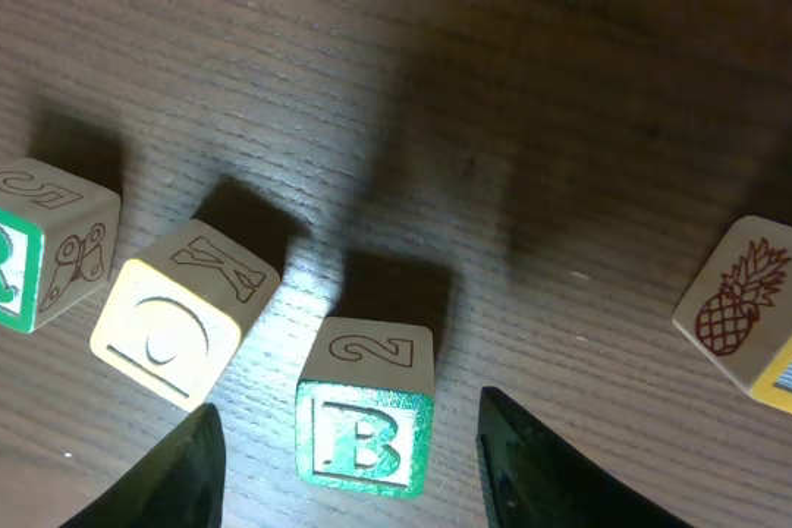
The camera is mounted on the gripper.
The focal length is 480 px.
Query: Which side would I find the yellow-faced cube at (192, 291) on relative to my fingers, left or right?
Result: The lateral correction needed for the yellow-faced cube at (192, 291) is to the left.
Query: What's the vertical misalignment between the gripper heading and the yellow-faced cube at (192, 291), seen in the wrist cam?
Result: For the arm to point straight at the yellow-faced cube at (192, 291), its up/down shift in the gripper's own frame is 2.3 cm up.
